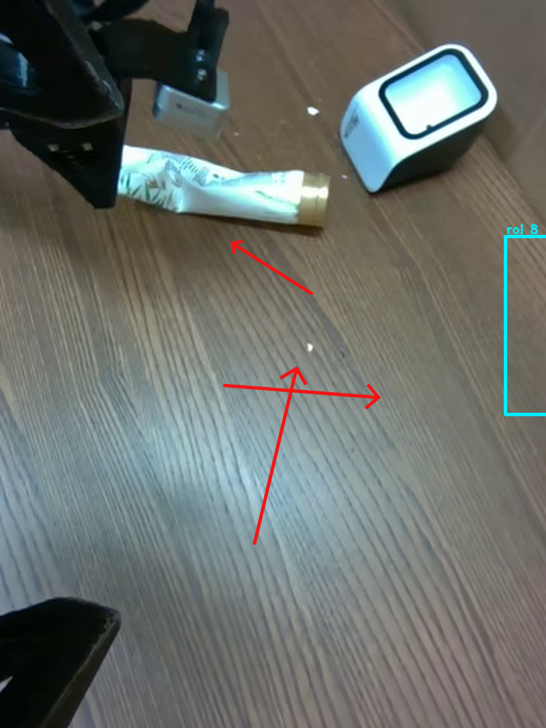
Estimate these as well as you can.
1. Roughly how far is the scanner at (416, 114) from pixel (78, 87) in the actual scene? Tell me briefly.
It comes to 0.441 meters.
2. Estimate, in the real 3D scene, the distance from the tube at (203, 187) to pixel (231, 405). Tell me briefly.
Straight line: 0.204 meters.
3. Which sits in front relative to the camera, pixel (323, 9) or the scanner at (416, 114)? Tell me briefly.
That would be the scanner at (416, 114).
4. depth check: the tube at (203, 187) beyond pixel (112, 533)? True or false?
True.
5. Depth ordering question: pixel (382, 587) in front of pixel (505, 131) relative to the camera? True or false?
True.
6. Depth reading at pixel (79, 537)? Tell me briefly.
Its depth is about 0.381 meters.
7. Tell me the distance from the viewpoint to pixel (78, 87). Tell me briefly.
Maybe 0.083 meters.
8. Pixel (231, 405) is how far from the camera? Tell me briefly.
About 0.422 meters from the camera.
